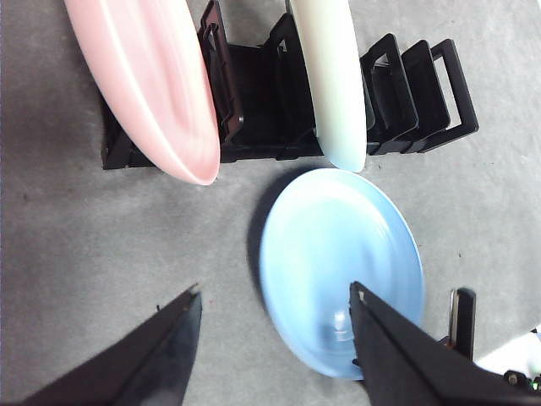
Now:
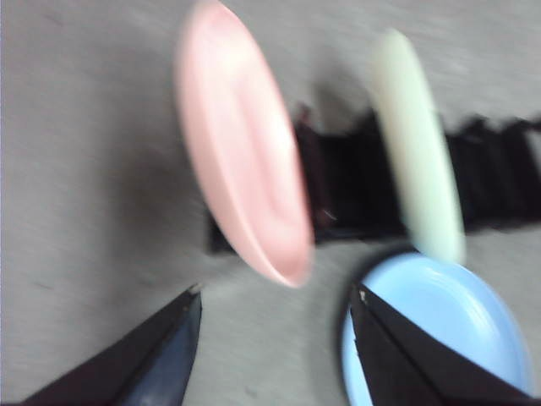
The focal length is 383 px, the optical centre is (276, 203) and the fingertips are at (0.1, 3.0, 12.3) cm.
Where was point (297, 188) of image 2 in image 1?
[205, 96]
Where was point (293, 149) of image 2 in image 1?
[199, 56]
